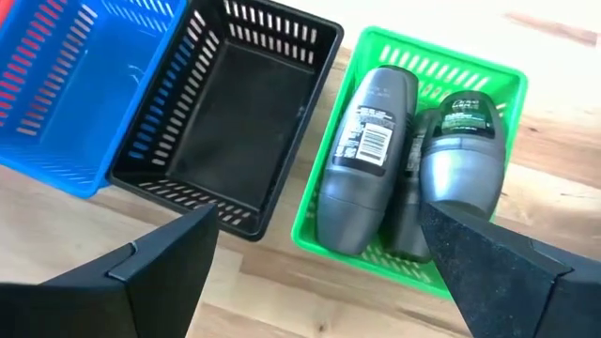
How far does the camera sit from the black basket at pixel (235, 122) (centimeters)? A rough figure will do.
25 cm
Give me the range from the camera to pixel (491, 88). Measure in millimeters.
213 mm
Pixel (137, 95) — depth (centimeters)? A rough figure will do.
20 cm
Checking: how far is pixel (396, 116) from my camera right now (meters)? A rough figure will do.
0.18 m
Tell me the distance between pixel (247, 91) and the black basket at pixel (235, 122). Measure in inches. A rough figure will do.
1 in
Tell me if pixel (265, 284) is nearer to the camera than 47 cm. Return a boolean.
true
